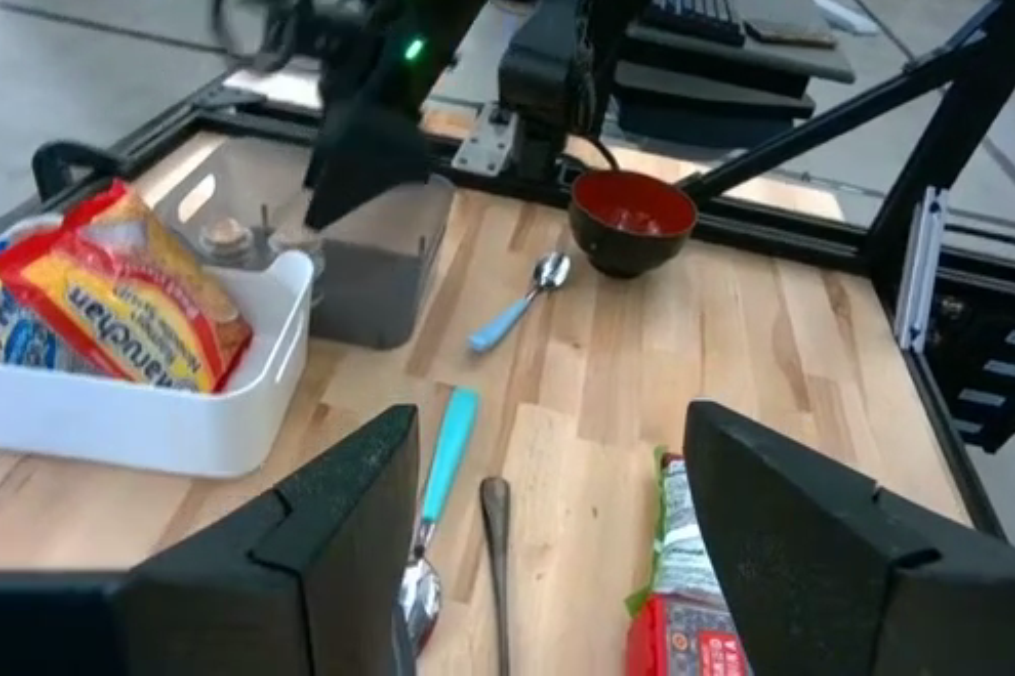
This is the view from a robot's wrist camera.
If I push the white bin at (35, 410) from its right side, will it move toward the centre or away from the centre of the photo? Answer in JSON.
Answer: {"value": "away from the centre"}
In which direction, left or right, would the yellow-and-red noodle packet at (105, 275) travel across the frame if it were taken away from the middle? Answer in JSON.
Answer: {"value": "left"}
